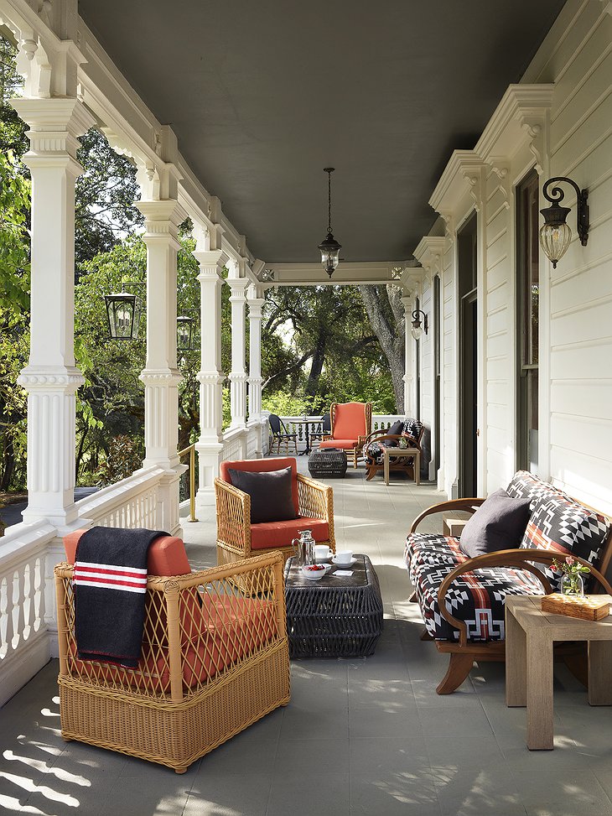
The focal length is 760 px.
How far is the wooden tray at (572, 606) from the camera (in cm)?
294.9
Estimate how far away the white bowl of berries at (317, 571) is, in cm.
395.3
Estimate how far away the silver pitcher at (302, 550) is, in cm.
412.1
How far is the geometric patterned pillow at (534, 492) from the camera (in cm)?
438.3
